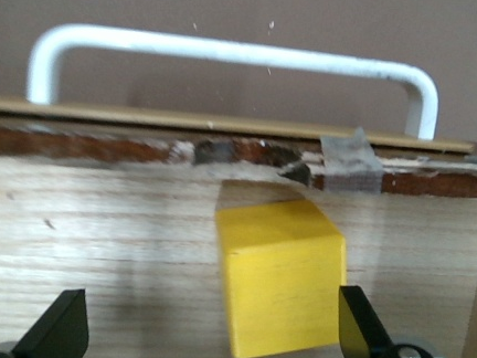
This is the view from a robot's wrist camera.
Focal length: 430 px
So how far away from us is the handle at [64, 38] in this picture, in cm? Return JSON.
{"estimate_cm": 15.7}
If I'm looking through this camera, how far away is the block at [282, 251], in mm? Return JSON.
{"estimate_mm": 163}
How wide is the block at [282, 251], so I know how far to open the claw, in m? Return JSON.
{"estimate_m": 0.048}
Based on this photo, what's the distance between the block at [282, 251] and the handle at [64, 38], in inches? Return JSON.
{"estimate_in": 4.5}
